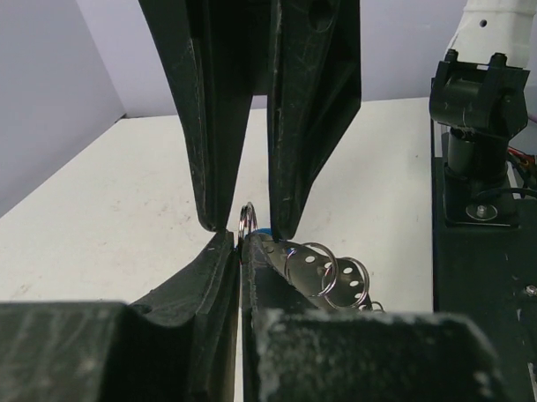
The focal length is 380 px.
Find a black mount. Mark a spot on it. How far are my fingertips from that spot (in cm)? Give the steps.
Where the fingertips would meet: pixel (239, 238), depth ≈ 14.9 cm
Black mount: pixel (476, 101), depth ≈ 37.3 cm
Forward = object depth − fingertip depth = 37.3 − 14.9 = 22.4 cm
Right of the fingertips ≈ 22.6 cm
Down from the fingertips ≈ -10.9 cm
Straight-line distance = √(forward² + right² + down²) = √(22.4² + 22.6² + (-10.9)²) = 33.6 cm
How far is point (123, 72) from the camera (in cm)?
94.7
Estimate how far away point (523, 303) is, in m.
0.33
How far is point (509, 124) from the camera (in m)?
0.38
